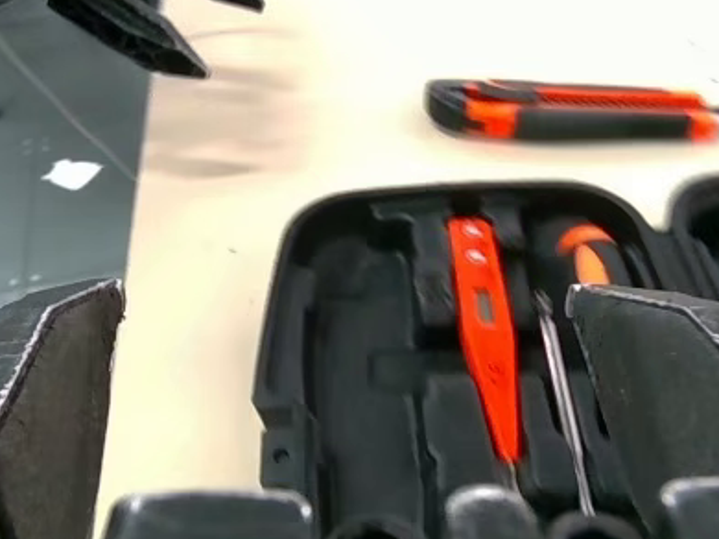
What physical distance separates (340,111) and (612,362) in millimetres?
311

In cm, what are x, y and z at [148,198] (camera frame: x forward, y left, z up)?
(34.4, 10.0, 3.4)

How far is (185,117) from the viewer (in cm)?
38.7

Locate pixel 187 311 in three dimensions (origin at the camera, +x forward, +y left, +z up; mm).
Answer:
(294, 70, -16)

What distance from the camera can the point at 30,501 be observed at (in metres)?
0.063

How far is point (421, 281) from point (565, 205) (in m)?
0.071

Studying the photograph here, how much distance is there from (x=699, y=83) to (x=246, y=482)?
1.003ft

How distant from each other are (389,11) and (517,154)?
158 millimetres

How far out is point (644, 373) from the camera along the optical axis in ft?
0.283

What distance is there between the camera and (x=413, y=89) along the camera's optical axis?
1.317 ft

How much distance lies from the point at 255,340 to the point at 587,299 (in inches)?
7.68

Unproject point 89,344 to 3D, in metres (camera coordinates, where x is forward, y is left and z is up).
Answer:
(0.085, 0.032, -0.009)

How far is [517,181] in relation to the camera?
299 millimetres

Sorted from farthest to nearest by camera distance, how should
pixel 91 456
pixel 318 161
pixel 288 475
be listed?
pixel 318 161, pixel 288 475, pixel 91 456

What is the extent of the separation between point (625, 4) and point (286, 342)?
331 mm

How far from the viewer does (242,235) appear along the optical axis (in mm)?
325

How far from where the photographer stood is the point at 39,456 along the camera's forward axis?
0.066 m

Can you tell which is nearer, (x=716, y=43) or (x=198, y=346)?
(x=198, y=346)

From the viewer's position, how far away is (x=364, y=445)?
243 millimetres

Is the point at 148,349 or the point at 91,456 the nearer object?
the point at 91,456

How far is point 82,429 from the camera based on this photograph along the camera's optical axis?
0.262 feet

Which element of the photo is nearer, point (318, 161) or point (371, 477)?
point (371, 477)

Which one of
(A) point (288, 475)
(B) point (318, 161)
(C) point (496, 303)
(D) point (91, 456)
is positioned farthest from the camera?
(B) point (318, 161)
